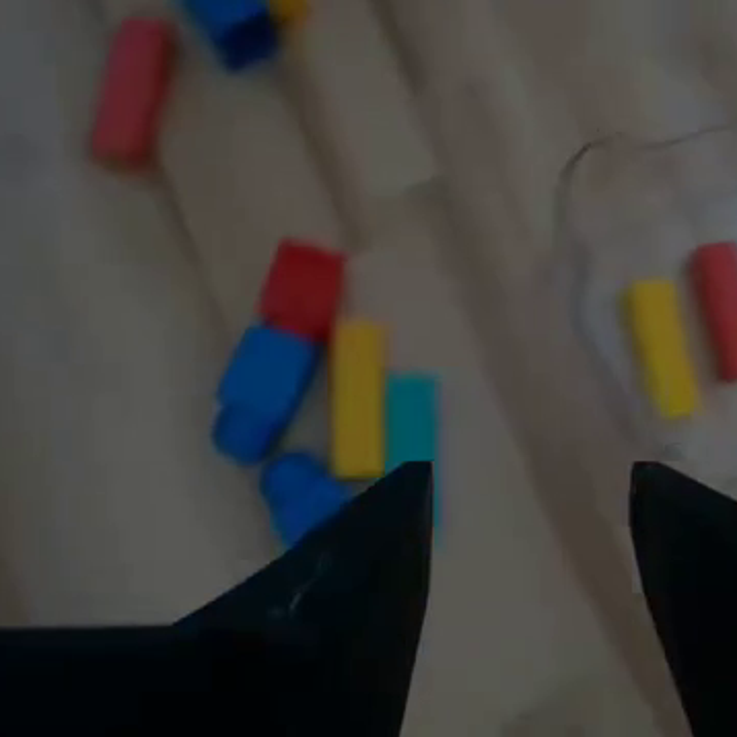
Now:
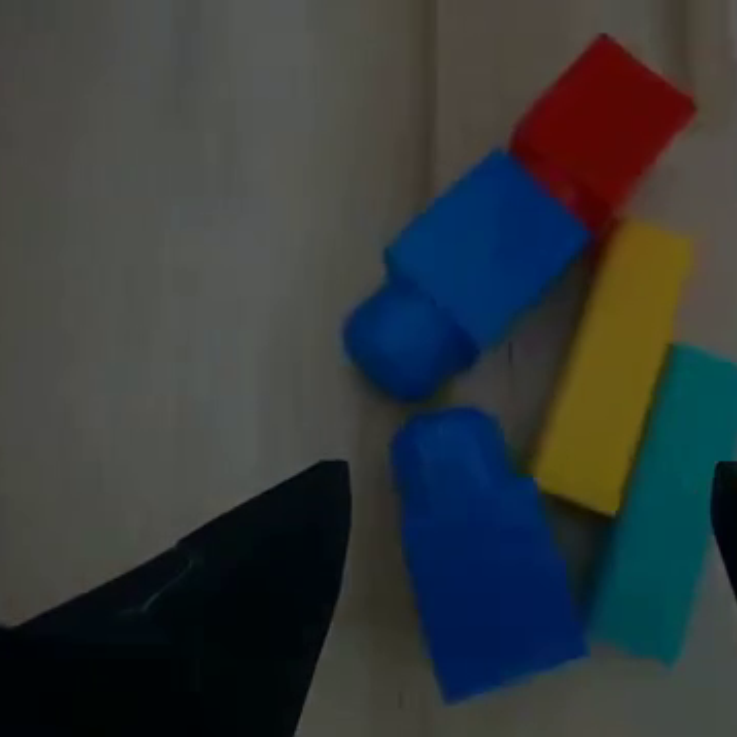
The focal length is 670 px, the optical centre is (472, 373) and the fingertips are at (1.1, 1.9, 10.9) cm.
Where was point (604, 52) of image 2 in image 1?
[286, 252]
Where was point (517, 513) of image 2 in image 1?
[327, 493]
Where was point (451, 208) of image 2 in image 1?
[244, 362]
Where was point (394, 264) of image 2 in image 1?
[224, 400]
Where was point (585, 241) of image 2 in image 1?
[315, 353]
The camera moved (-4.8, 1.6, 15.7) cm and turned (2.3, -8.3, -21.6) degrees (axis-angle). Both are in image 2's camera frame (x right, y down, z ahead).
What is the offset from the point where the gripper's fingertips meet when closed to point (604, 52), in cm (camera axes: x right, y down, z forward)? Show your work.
Match in image 1: (286, 252)
Lens distortion: small
Without the rotation = (286, 252) rotated by (-2.3, 8.3, 21.6) degrees = (436, 241)
Parallax in y = 241 - 52 = 189 px
Pixels from centre = 241 - 373 = -132 px
Depth = (focal length · move down - pixels from centre · move ahead) / parallax = (670 · 1.6 - (-132) · 15.7) / 189 = (1072 - (-2072.4)) / 189 = 3144.4 / 189 = 16.6 cm
Right of the camera = (x - centre x) · depth / focal length = (604 - 472) · 16.6 / 670 = 3.3 cm
Down from the camera = (y - centre y) · depth / focal length = (52 - 373) · 16.6 / 670 = -8.0 cm
Offset = (right, down, depth) - fingertips = (3.3, -8.0, 16.6) - (1.1, 1.9, 10.9) = (2.2, -9.9, 5.7) cm
If I closed now, would that point be between the fingertips? no
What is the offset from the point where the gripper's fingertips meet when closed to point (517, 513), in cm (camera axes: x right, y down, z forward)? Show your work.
Match in image 1: (327, 493)
Lens distortion: small
Without the rotation = (327, 493) rotated by (-2.3, 8.3, 21.6) degrees = (385, 474)
Parallax in x = 385 - 517 = -132 px
Pixels from centre = 385 - 472 = -87 px
Depth = (focal length · move right - pixels from centre · move ahead) / parallax = (670 · (-4.8) - (-87) · 15.7) / (-132) = (-3216 - (-1365.9)) / (-132) = -1850.1 / (-132) = 14.0 cm
Right of the camera = (x - centre x) · depth / focal length = (517 - 472) · 14.0 / 670 = 0.9 cm
Down from the camera = (y - centre y) · depth / focal length = (513 - 373) · 14.0 / 670 = 2.9 cm
Offset = (right, down, depth) - fingertips = (0.9, 2.9, 14.0) - (1.1, 1.9, 10.9) = (-0.2, 1.0, 3.1) cm
If I closed now, would that point be between the fingertips? no
